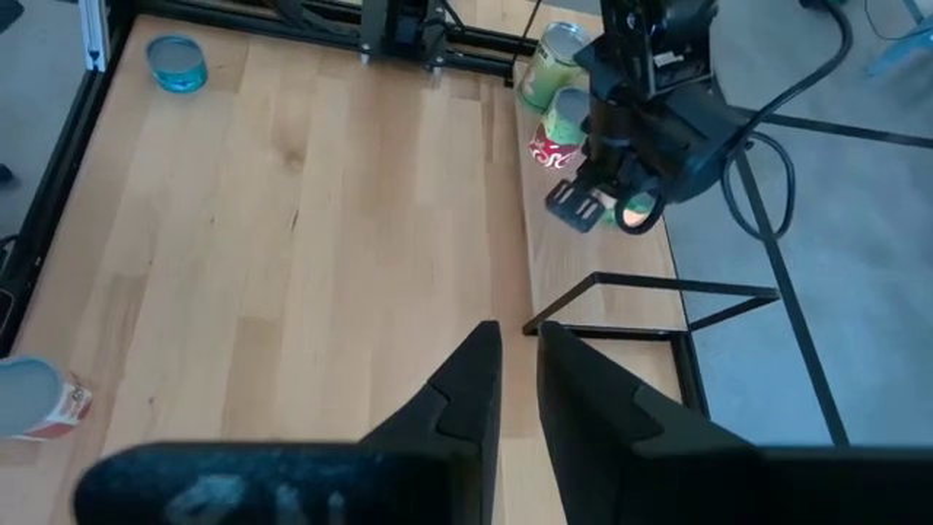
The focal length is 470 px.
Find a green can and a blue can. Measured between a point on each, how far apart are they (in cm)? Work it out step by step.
Green can: at (551, 72), depth ≈ 60.5 cm
Blue can: at (172, 51), depth ≈ 57.5 cm
Gap across the image ≈ 47.2 cm
Depth gap = 60.5 - 57.5 = 3.0 cm
Total distance = sqrt(gap across the image^2 + depth gap^2) = sqrt(47.2^2 + 3.0^2) = 47.3 cm
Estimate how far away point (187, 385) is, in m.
0.461
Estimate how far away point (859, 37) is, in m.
2.963
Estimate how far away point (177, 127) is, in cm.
56.9
